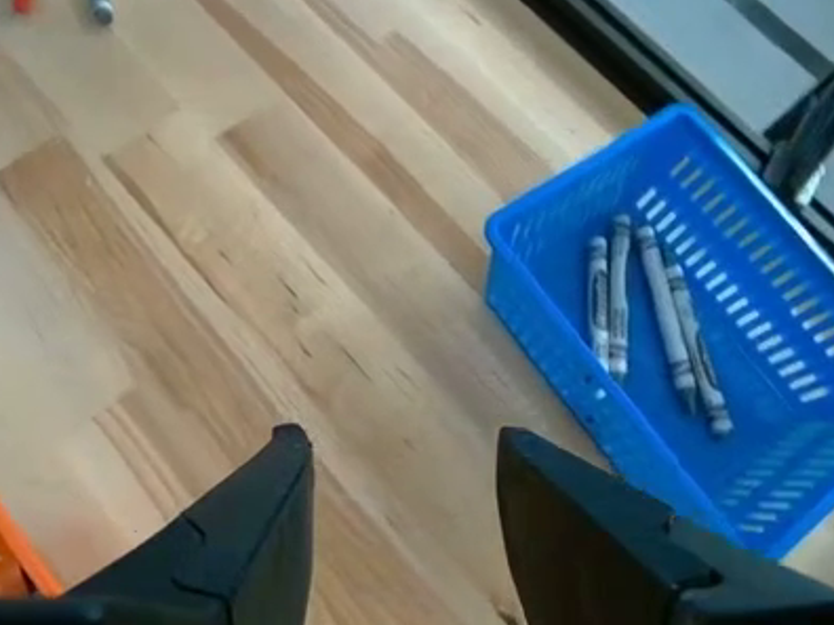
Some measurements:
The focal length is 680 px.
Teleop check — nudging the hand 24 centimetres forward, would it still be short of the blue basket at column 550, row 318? Nope
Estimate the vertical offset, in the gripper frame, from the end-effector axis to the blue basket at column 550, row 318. 2.6 centimetres down
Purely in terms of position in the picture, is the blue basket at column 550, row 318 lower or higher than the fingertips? Higher
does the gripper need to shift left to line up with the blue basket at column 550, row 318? Nope
